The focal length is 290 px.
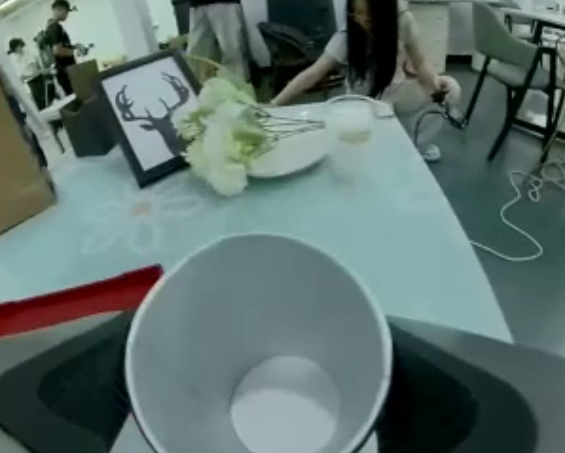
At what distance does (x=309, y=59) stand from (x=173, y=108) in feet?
6.431

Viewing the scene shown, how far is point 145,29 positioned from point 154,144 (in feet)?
8.367

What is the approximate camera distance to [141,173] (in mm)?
337

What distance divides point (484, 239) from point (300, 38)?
1873 mm

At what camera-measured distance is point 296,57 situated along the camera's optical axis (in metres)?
1.982

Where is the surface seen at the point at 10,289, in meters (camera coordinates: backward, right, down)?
(-0.236, -0.290, 0.080)

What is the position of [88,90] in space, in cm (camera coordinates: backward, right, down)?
(-39.9, -34.0, -23.1)

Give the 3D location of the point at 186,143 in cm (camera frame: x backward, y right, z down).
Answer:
(-36.6, -13.1, -11.3)

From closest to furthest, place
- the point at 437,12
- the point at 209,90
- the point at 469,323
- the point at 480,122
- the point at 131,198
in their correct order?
the point at 469,323 → the point at 209,90 → the point at 131,198 → the point at 480,122 → the point at 437,12

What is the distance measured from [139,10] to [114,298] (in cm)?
277.8

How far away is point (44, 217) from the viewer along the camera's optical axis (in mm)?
325

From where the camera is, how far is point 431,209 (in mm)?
252

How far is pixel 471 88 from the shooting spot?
2112mm

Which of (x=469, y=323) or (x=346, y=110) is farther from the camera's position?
(x=346, y=110)

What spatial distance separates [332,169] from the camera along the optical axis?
1.047 ft

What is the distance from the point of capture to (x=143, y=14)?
6.379 feet

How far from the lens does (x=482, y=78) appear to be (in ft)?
4.629

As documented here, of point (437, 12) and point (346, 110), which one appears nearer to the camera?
point (346, 110)

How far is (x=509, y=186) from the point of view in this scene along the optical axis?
1.209 metres

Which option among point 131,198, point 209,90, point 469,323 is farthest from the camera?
point 131,198

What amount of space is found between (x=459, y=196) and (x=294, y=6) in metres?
1.846

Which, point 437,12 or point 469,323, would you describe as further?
point 437,12

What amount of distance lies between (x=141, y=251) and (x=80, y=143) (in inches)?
12.91
